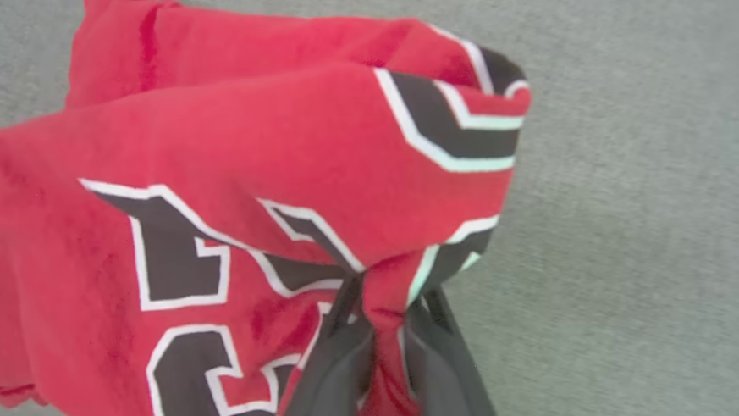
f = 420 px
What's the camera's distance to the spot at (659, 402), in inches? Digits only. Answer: 6.5
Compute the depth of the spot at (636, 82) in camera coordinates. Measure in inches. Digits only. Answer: 7.2
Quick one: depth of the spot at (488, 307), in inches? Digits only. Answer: 6.8
